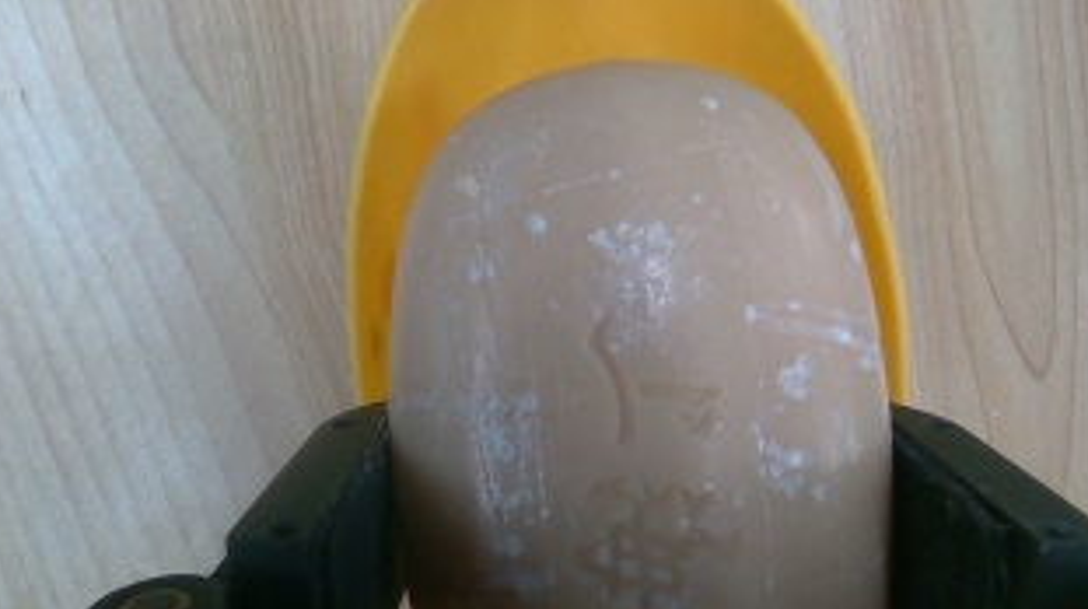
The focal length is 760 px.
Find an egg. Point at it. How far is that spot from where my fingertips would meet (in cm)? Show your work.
Where the fingertips would meet: pixel (632, 460), depth ≈ 11.2 cm
Egg: pixel (638, 404), depth ≈ 6.5 cm
Forward = object depth − fingertip depth = 6.5 − 11.2 = -4.7 cm
Right of the fingertips ≈ -0.3 cm
Down from the fingertips ≈ -0.8 cm
Straight-line distance = √(forward² + right² + down²) = √((-4.7)² + (-0.3)² + (-0.8)²) = 4.8 cm
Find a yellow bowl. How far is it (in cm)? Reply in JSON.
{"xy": [477, 43], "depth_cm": 8.3}
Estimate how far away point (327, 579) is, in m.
0.065
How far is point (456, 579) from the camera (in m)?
0.074
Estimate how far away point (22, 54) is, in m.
0.147
